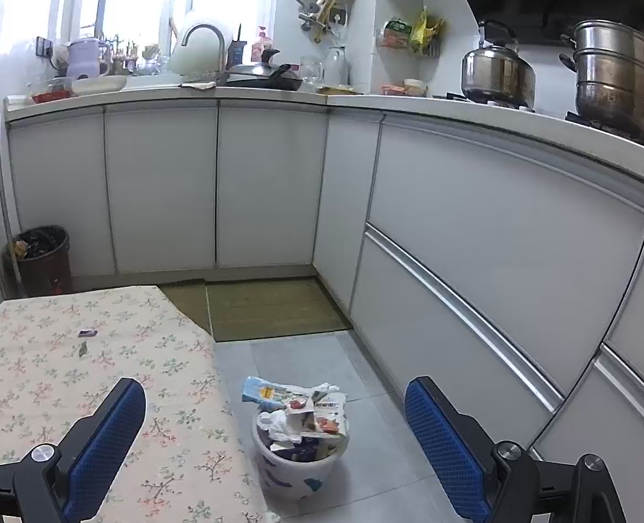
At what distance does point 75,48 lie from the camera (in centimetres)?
95.0

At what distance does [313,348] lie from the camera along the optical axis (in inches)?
42.09

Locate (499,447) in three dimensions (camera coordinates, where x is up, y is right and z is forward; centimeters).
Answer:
(-4.9, 5.1, 7.5)

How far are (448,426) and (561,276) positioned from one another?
0.46 meters

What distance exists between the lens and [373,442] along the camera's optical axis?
0.76 m

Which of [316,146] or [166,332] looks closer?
[166,332]

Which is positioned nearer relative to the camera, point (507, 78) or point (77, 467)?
point (77, 467)

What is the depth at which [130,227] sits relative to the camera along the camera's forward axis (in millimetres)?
1097

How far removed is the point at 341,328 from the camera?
46.83 inches

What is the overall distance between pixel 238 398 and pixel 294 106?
3.193 ft

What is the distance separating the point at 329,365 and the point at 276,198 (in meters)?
0.64

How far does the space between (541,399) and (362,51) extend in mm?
1586

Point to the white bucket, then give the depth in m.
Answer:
(300,473), 0.518 m

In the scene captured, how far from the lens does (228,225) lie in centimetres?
123.9

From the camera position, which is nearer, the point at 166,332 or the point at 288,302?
the point at 166,332

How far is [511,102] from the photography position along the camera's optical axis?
768 millimetres

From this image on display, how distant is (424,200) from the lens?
733 millimetres

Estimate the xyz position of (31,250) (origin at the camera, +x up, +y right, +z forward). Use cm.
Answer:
(6.1, -98.5, 86.3)
